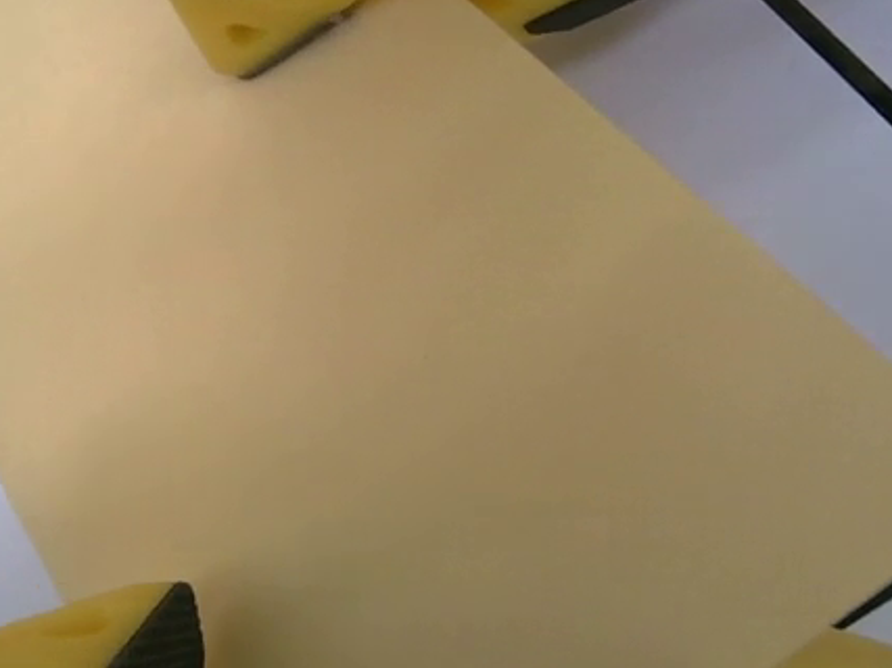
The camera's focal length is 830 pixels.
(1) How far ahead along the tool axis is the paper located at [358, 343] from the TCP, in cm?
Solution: 1.4
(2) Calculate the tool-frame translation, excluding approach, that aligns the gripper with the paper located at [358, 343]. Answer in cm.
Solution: 0.7 to the left and 2.9 up
